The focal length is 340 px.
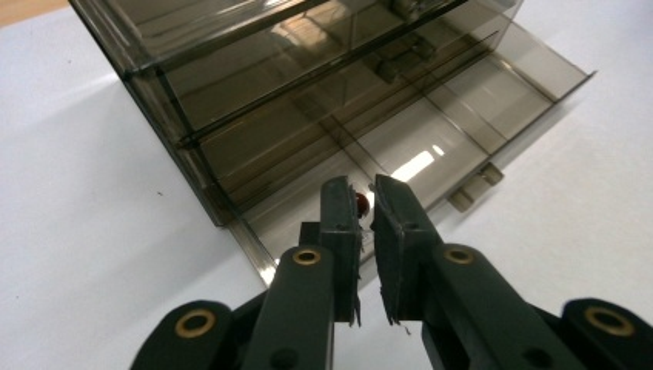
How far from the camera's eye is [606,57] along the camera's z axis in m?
0.256

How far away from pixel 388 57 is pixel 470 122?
0.281 feet

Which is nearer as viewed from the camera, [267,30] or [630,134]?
[267,30]

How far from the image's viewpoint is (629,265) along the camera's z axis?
0.576ft

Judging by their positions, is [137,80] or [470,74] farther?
[470,74]

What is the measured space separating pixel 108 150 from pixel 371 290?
0.169 meters

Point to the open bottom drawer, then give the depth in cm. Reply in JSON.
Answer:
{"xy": [430, 145], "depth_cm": 20.4}

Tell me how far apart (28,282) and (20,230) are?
0.098 feet

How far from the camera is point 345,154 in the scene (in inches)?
7.74

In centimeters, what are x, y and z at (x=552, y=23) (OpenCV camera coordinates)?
(18.6, -13.3, 27.4)

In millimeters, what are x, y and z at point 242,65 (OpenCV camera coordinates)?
(-27, -39, 107)

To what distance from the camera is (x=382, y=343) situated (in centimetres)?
15.2

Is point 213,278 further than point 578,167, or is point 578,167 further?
point 578,167

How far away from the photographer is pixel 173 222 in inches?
6.87

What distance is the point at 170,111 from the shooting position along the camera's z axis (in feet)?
0.330

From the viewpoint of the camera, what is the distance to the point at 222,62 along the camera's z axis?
0.101 m

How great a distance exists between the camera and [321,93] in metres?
0.147

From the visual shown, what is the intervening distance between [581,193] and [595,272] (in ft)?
0.156
